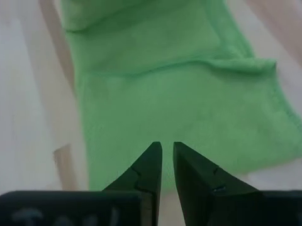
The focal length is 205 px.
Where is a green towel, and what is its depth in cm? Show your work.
Location: (178, 106)
Edge pixels: (79, 102), (275, 69)
Apparent size = sqrt((275 - 79)**2 + (102 - 69)**2) = 199 px
True size ~ 17.1 cm
Distance from the camera = focal length * true size / apparent size = 205 * 17.1 / 199 = 17.6 cm
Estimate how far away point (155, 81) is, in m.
0.179
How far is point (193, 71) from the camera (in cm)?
17.7
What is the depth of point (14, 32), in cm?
22.4
